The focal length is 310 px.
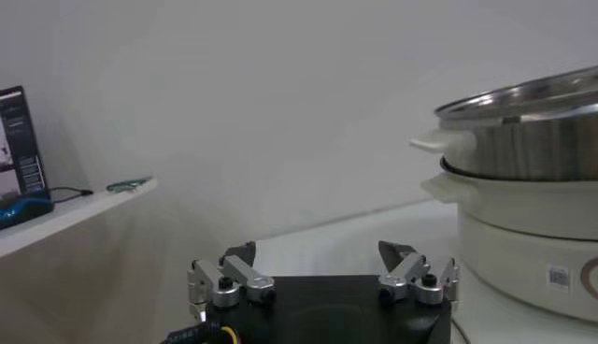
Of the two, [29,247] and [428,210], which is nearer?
[428,210]

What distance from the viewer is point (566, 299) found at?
278 mm

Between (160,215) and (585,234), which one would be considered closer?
(585,234)

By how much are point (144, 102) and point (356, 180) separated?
507 mm

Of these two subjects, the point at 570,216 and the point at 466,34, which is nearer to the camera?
the point at 570,216

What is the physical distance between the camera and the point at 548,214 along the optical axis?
0.268 m

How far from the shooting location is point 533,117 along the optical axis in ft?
0.836

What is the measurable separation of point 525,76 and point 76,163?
3.328 ft

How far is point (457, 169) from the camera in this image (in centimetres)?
34.9

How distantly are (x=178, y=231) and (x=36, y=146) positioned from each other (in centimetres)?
33.6

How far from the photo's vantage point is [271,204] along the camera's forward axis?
71.7cm

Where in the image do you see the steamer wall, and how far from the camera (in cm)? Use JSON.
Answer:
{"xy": [523, 153], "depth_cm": 26.8}

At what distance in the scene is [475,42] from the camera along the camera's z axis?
24.69 inches

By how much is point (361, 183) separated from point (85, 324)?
792mm

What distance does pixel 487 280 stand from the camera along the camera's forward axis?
0.355 meters

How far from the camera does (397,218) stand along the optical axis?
2.080 feet

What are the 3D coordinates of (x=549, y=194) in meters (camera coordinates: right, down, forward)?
(0.216, 0.015, 0.262)

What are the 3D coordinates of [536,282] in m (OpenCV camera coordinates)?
(0.229, 0.101, 0.294)
